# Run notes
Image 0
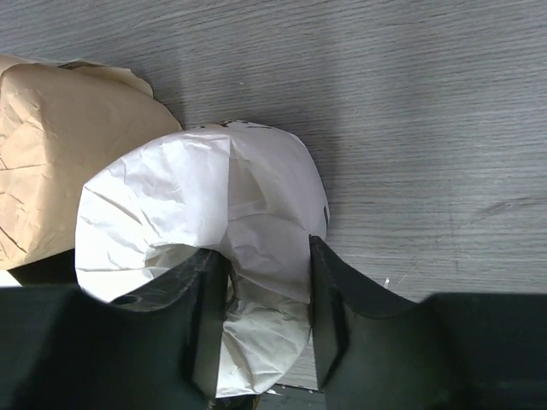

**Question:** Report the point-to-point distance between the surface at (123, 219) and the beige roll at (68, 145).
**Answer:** 2.1 inches

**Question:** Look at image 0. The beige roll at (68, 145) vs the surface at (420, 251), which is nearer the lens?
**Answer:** the beige roll at (68, 145)

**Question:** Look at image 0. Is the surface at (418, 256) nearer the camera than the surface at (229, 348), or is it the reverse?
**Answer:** the surface at (229, 348)

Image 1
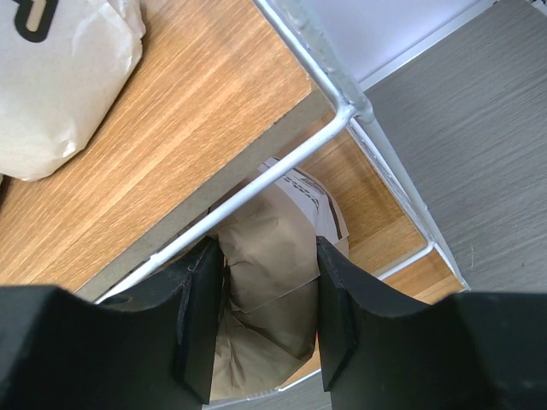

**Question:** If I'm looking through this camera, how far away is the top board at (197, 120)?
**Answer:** 3.4 inches

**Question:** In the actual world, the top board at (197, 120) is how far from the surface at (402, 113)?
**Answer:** 19.5 inches

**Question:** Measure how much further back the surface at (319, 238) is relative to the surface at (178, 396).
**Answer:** 2.2 inches

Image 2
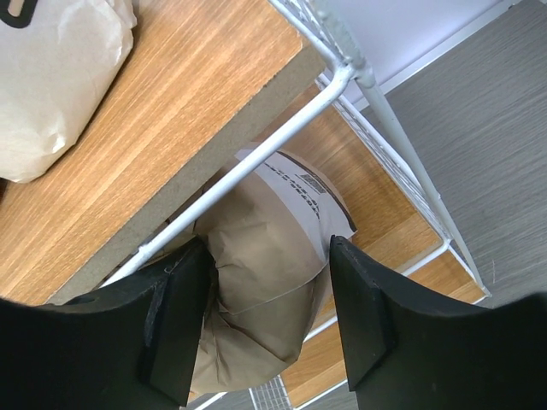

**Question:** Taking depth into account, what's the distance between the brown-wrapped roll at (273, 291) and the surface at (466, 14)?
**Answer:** 22.7 inches

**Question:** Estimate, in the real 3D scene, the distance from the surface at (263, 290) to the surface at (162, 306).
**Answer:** 1.6 inches

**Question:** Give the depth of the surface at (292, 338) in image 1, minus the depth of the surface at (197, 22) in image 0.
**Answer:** -3.9 inches

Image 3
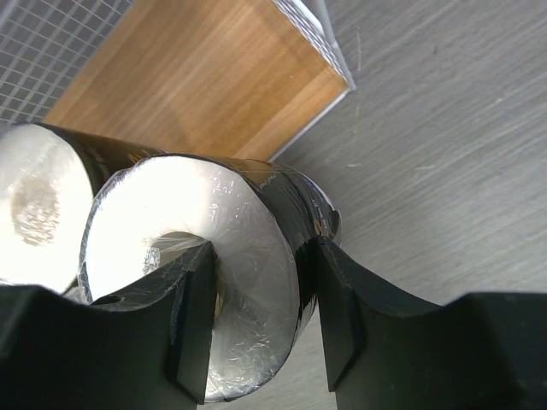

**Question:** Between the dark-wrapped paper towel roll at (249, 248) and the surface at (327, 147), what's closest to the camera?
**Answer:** the dark-wrapped paper towel roll at (249, 248)

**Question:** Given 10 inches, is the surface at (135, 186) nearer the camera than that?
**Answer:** yes

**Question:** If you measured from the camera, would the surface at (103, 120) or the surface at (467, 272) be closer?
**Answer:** the surface at (467, 272)

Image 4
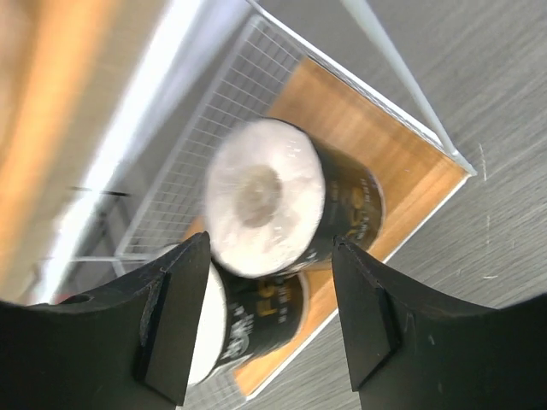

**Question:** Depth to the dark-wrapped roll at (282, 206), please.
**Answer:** 7.8 inches

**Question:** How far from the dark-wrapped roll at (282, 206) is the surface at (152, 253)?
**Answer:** 11.3 inches

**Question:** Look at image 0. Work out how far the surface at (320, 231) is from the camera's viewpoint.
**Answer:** 6.8 inches

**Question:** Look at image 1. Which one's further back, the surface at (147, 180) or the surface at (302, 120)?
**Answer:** the surface at (147, 180)

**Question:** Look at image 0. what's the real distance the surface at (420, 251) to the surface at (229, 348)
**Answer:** 5.5 inches

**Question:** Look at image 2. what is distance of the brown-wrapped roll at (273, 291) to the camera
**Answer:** 4.7 inches

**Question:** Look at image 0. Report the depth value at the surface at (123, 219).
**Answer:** 4.9 inches

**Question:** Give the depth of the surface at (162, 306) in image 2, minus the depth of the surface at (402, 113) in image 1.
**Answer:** -16.9 inches

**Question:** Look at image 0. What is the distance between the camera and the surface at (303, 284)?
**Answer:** 4.9 inches

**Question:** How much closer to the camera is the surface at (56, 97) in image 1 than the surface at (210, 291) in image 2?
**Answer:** 1.3 inches

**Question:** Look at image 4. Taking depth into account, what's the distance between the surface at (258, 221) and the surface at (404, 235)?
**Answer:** 4.8 inches

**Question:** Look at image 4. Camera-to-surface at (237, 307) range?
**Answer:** 8.8 inches

